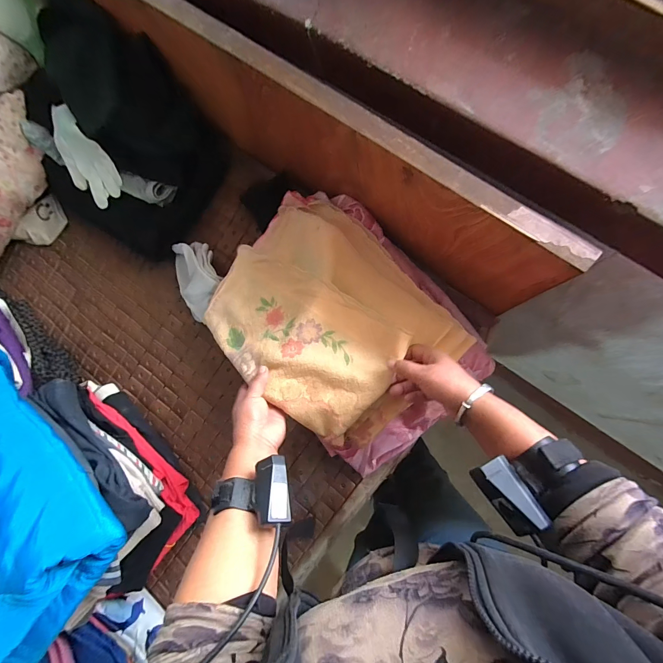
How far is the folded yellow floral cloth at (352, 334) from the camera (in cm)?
50.1
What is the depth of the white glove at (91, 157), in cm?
60.2
